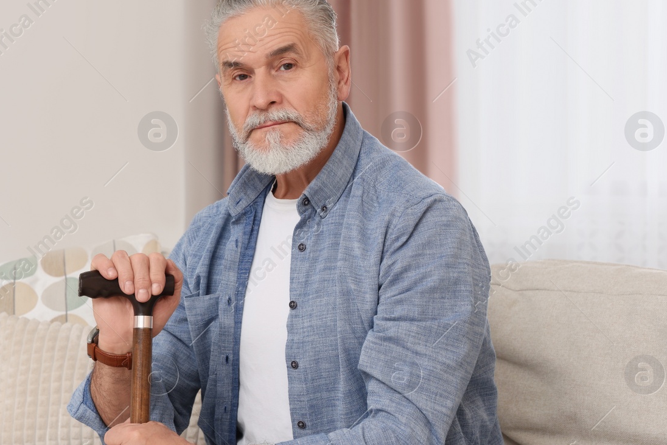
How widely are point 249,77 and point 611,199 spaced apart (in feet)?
5.09

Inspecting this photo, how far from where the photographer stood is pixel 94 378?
1351 mm

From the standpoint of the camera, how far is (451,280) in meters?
1.20

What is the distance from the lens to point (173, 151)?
11.0 feet

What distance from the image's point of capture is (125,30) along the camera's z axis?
3.22 meters

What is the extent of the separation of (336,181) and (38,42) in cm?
197

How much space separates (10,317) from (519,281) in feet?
3.97

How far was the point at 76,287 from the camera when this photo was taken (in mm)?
2182

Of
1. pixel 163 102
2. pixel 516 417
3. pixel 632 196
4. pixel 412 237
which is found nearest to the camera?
pixel 412 237

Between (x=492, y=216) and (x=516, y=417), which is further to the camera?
(x=492, y=216)

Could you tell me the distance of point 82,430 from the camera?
1.88 meters

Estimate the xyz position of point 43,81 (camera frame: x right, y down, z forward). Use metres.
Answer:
(-1.03, -0.50, 2.97)

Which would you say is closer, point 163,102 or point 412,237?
point 412,237

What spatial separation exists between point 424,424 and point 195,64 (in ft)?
8.31

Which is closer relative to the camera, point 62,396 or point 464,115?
point 62,396

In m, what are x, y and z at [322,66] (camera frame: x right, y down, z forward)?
(-0.02, -0.27, 1.47)

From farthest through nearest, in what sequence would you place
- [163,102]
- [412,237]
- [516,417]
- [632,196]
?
[163,102] → [632,196] → [516,417] → [412,237]

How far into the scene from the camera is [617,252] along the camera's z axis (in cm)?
263

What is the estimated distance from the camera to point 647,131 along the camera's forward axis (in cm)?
260

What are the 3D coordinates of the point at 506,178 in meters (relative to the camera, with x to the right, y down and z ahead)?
(0.57, -0.14, 2.84)

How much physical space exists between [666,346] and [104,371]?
105 cm

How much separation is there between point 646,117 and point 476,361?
1630 mm

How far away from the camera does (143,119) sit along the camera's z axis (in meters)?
3.24
